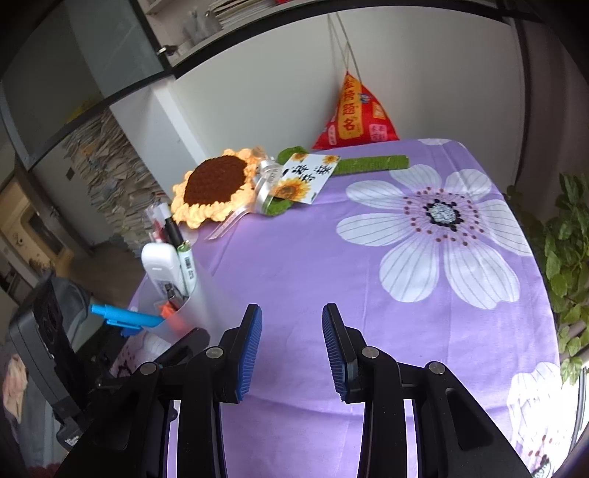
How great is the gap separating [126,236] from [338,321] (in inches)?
67.38

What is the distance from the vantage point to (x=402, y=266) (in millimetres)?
207

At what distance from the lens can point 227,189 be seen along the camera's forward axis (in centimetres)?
34.4

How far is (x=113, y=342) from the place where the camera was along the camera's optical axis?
14.8cm

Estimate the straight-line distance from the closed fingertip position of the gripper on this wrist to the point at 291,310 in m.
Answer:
0.092

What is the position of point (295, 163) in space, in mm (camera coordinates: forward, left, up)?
(348, -4, 141)

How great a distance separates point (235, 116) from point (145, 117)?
306mm

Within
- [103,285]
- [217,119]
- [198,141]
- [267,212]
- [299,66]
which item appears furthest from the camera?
[103,285]

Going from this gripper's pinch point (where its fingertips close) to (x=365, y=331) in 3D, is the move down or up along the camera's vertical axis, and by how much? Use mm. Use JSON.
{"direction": "down", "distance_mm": 33}

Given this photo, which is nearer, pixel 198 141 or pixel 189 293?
pixel 189 293

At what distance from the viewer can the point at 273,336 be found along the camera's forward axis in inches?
8.08

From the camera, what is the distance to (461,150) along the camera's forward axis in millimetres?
288

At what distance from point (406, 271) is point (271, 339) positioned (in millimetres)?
146

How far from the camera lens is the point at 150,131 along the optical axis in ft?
1.845

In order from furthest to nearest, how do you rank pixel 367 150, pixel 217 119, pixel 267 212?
pixel 217 119
pixel 367 150
pixel 267 212

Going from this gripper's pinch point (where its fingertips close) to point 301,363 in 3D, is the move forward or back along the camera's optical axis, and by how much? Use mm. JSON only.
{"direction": "forward", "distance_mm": 50}

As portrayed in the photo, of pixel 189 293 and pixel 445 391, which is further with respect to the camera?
pixel 189 293

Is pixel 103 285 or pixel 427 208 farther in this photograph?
pixel 103 285

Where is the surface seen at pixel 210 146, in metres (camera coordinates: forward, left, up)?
(0.660, 0.274, 0.348)

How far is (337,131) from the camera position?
445 millimetres

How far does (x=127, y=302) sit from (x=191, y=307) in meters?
1.507

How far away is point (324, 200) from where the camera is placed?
312mm

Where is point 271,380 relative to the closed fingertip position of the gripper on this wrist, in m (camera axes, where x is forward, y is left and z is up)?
(0.047, 0.020, -0.077)

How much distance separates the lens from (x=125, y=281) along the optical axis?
4.543ft

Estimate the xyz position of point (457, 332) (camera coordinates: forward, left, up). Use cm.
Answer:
(14.4, -13.8, -6.8)

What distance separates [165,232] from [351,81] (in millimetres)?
490

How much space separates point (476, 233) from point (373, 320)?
15.8 cm
